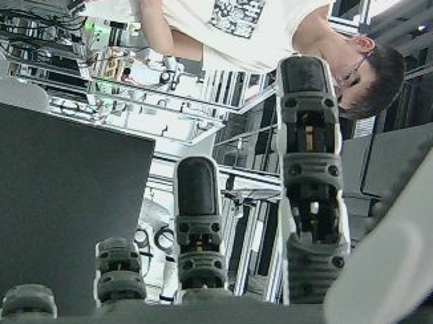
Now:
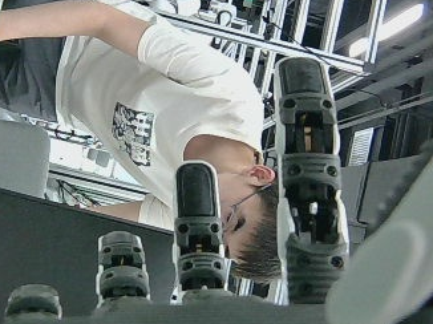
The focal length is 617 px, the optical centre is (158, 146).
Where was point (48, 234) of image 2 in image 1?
[26, 141]
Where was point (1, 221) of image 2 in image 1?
out of view
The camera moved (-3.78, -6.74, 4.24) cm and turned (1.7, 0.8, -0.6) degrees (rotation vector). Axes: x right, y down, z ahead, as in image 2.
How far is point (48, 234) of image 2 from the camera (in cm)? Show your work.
Same point in image 1: (26, 141)
Lens distortion: small
Without the rotation = (26, 141) rotated by (-1.7, -0.8, 0.6) degrees = (17, 158)
Parallax in y = 158 - 234 = -76 px
Pixels from centre = 158 - 146 = 12 px
Depth = (focal length · move down - pixels from centre · move ahead) / parallax = (617 · (-6.74) - 12 · 4.24) / (-76) = (-4158.58 - 50.88) / (-76) = -4209.46 / (-76) = 55.4 cm
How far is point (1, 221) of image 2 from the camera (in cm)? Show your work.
Same point in image 1: out of view, so can't triangulate
Estimated depth ≈ 55.6 cm
